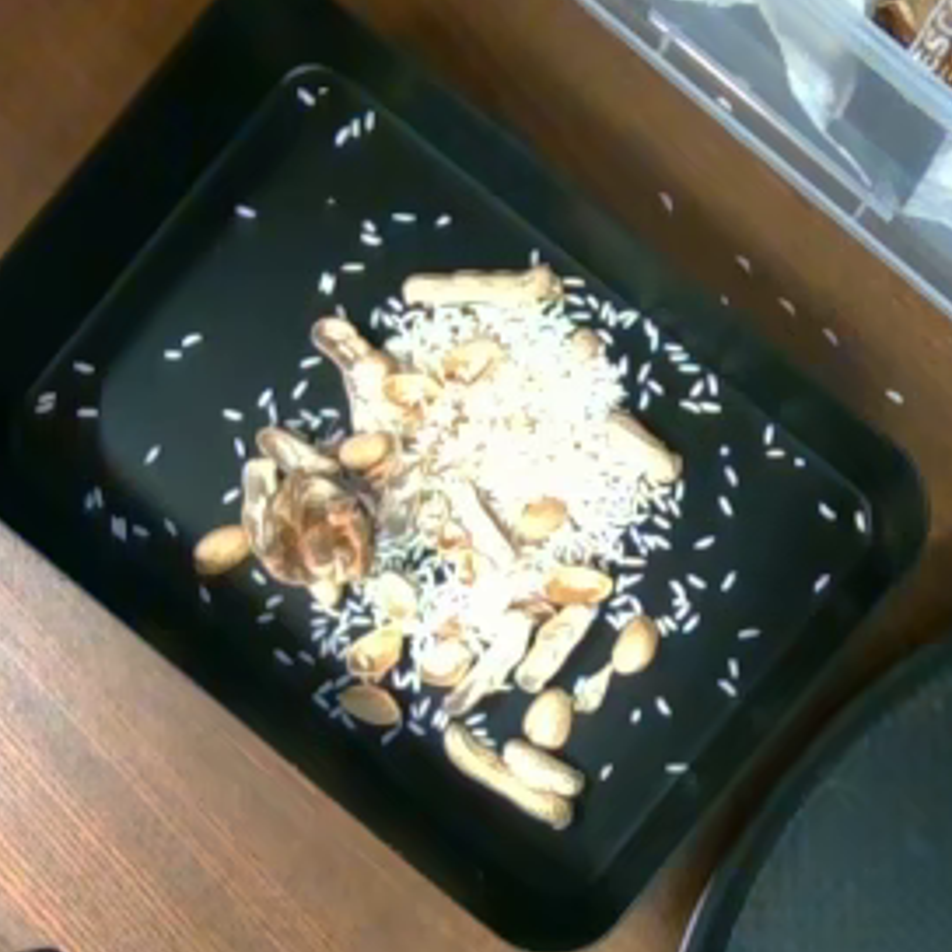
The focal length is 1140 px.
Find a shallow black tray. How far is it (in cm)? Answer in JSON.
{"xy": [85, 421], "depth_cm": 37.9}
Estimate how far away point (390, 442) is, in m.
0.376
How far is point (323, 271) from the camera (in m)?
0.379
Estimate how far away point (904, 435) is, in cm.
37.7
